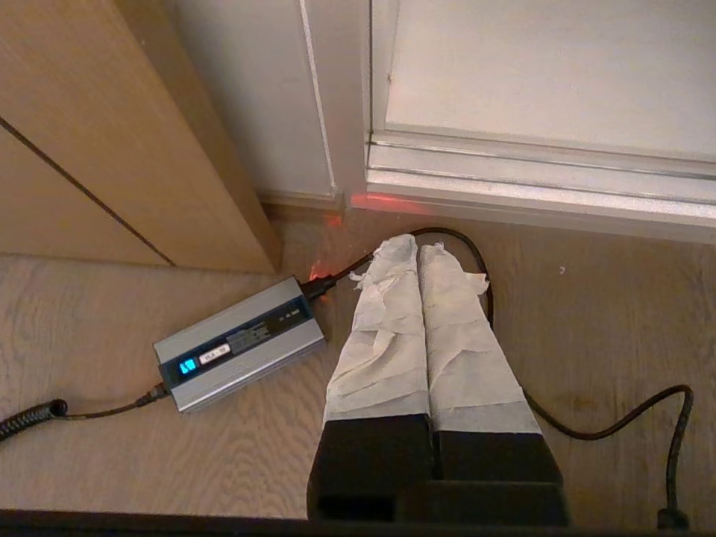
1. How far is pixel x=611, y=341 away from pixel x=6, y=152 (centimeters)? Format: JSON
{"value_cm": 80.2}
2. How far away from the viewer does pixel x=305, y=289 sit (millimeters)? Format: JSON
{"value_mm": 745}
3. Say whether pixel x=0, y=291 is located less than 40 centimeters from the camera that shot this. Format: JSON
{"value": false}
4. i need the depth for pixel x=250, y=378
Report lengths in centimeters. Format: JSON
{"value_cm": 68.3}
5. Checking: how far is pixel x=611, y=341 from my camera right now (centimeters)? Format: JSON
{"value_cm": 74.0}
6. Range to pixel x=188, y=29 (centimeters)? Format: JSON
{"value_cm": 44.9}
